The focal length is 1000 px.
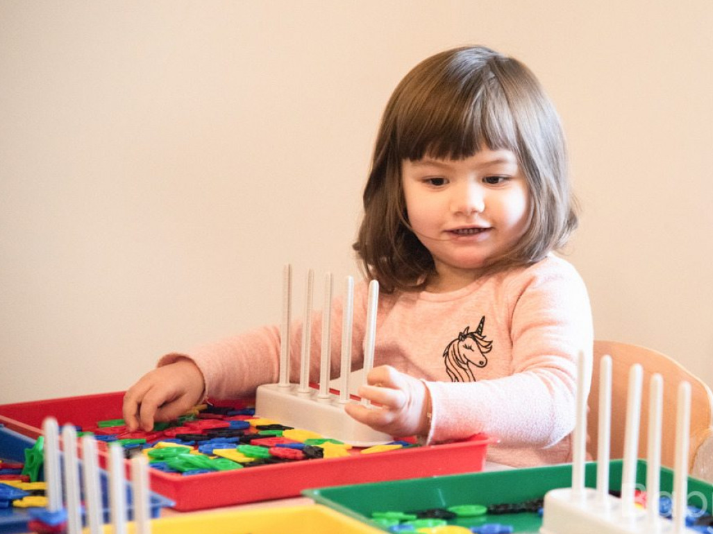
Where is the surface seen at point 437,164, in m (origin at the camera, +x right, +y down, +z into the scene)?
(0.09, -0.11, 1.05)

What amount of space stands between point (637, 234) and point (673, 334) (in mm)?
165

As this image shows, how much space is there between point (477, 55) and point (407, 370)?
0.36m

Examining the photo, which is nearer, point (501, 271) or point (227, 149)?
point (501, 271)

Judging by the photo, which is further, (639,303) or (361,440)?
(639,303)

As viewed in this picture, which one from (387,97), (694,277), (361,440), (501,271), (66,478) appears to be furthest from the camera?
(387,97)

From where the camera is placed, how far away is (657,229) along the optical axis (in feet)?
4.97

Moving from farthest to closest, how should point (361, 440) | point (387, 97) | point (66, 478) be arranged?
point (387, 97) > point (361, 440) > point (66, 478)

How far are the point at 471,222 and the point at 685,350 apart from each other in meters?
0.62

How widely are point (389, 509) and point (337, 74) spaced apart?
1.22 meters

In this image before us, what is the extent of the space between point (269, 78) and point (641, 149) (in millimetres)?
629

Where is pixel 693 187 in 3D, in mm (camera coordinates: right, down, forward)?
(498, -118, 1465)

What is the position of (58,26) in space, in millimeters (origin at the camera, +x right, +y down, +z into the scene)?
(-462, -374, 1553)

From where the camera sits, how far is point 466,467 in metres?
0.76

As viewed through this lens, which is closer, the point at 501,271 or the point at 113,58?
the point at 501,271

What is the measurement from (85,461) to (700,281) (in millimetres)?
1191

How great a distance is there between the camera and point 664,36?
1495 mm

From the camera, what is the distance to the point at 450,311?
109cm

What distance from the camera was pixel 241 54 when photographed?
1.68m

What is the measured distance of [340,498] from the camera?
60 centimetres

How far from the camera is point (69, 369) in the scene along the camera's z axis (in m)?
1.63

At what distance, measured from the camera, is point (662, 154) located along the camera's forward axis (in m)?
1.50

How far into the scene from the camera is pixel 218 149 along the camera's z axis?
66.2 inches
